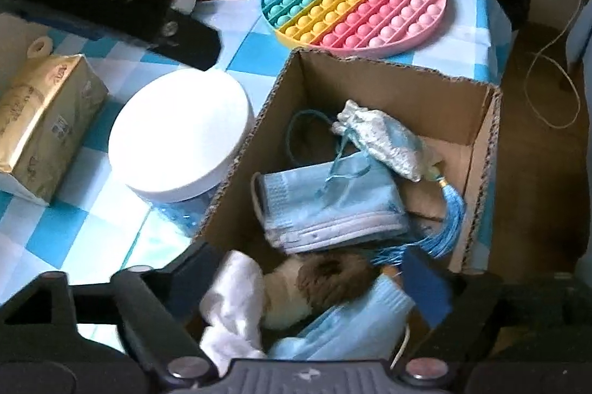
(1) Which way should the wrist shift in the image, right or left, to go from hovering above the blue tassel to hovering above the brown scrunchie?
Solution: left
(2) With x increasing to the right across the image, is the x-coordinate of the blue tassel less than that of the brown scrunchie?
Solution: no
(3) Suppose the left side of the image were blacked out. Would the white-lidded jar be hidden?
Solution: yes
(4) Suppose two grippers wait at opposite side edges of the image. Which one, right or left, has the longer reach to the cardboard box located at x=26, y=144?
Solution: right
